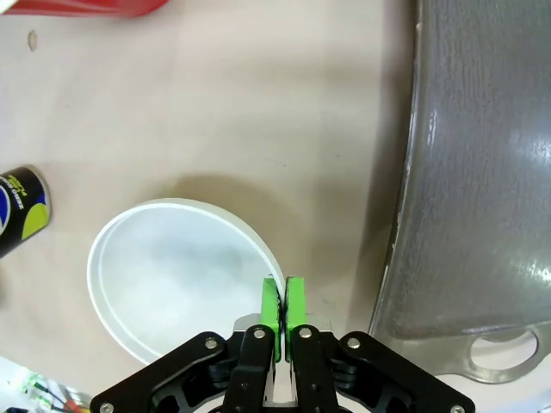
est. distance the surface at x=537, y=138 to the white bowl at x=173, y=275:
25.0 cm.
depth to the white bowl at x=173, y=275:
18.0 cm.
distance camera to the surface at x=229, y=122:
16.3 cm.
